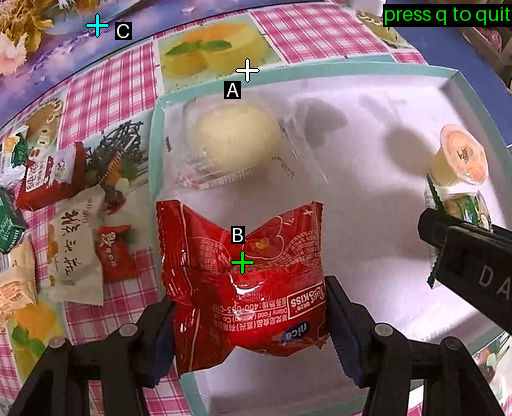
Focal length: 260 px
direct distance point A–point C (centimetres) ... 21.6
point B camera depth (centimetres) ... 8.7
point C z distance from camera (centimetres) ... 21.0
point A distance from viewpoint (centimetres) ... 21.5
